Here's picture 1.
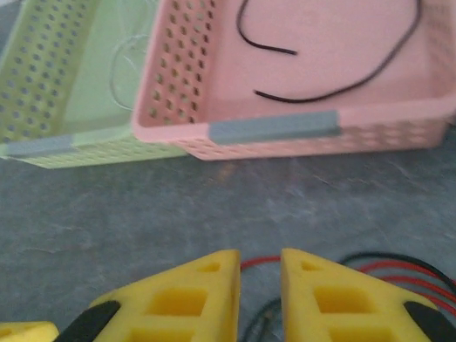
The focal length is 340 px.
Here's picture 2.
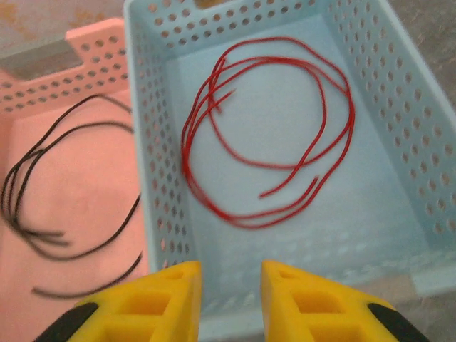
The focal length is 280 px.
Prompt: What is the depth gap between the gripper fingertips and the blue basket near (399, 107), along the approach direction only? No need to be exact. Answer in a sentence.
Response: The axial distance from the jaws to the blue basket near (399, 107) is 0.15m.

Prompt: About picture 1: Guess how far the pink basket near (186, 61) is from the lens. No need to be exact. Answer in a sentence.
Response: The range from the camera to the pink basket near (186, 61) is 0.30m.

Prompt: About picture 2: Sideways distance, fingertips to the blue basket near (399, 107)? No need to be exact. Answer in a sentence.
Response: The lateral offset of the blue basket near (399, 107) from the gripper fingertips is 0.13m to the right.

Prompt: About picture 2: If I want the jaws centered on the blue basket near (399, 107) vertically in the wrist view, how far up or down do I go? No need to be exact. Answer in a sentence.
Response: The vertical component of the blue basket near (399, 107)'s offset from the gripper axis, in the wrist image, is 0.02m up.

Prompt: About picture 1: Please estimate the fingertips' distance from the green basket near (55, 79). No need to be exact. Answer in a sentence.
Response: Measured from the fingertips, the green basket near (55, 79) is 0.41m away.

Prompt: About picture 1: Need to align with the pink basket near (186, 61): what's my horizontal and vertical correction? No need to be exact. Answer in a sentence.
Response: Lining up the fingers on the pink basket near (186, 61) means moving them 0.06m to the left and 0.00m up.

